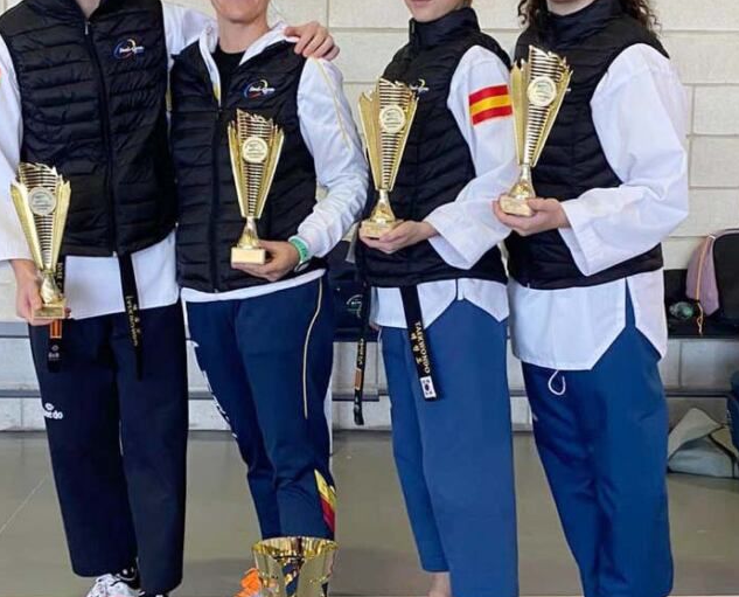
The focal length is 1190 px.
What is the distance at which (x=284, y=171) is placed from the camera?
2.43 m

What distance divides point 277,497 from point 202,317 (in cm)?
40

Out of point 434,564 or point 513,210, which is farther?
point 434,564

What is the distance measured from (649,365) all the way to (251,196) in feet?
2.79

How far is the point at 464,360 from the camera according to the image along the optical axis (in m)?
2.34

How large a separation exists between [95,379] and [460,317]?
2.58 feet

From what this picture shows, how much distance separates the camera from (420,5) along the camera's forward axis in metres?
2.36

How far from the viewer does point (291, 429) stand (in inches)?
94.3

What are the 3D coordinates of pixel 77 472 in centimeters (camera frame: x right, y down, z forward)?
(-63, 38, 256)

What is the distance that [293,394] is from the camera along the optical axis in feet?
7.85

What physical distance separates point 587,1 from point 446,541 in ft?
3.62

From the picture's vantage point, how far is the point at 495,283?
237 cm

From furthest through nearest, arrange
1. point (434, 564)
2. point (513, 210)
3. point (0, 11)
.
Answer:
point (0, 11), point (434, 564), point (513, 210)

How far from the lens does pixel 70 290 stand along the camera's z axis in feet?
8.02

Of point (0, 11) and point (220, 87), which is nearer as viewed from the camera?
point (220, 87)

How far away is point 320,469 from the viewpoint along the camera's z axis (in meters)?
2.44

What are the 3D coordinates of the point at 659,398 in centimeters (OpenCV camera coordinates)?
(58, 20, 238)

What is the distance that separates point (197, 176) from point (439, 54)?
542 millimetres

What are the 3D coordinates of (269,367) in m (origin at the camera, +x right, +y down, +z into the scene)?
(-0.20, 0.14, 2.38)

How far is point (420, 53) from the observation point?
239 cm

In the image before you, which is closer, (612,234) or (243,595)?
(612,234)

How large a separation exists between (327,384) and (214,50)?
73 centimetres

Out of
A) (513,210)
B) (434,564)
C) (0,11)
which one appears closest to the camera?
(513,210)
